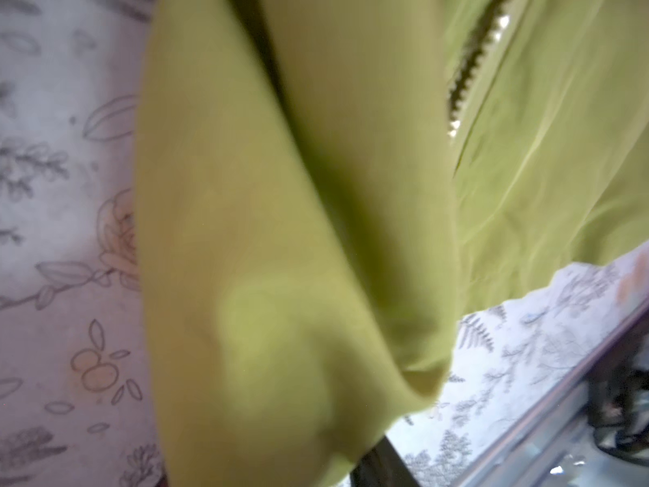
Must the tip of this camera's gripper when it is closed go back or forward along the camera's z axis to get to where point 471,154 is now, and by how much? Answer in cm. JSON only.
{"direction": "forward", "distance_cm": 3.6}

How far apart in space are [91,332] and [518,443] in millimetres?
283

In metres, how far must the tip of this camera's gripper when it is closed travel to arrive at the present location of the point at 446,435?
0.125

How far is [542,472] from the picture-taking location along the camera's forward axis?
24.2 cm

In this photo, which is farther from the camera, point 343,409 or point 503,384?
point 503,384

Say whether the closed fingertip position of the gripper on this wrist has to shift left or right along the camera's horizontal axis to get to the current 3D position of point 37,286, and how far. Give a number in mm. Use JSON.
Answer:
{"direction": "left", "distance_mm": 62}

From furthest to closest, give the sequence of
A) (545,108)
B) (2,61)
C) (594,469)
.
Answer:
(594,469) > (545,108) > (2,61)

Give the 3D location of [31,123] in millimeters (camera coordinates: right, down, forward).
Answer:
(-73, -28, 59)

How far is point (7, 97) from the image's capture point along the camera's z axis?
5.7 cm

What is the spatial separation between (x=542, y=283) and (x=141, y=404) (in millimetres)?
228

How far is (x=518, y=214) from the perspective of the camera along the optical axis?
0.520 feet

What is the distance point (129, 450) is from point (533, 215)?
20.5 centimetres

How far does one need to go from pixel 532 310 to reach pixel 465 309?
81 mm

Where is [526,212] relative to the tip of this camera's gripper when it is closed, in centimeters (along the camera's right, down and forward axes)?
(11.8, -6.9, 6.9)

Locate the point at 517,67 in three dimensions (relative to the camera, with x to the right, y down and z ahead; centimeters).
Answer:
(7.2, -6.2, 11.8)

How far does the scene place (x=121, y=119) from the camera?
0.069m

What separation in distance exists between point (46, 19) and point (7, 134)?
2.8 centimetres

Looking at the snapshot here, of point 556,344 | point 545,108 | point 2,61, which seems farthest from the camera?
point 556,344

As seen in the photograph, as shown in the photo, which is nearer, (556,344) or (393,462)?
(393,462)

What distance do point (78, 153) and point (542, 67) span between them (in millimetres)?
162

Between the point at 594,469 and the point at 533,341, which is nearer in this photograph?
the point at 533,341

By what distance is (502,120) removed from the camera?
0.410 feet

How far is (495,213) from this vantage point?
5.96 inches

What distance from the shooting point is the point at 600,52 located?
5.26 inches

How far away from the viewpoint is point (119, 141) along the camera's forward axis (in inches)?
2.74

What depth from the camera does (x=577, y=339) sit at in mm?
252

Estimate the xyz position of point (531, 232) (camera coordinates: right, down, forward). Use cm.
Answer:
(11.1, -0.5, 16.6)
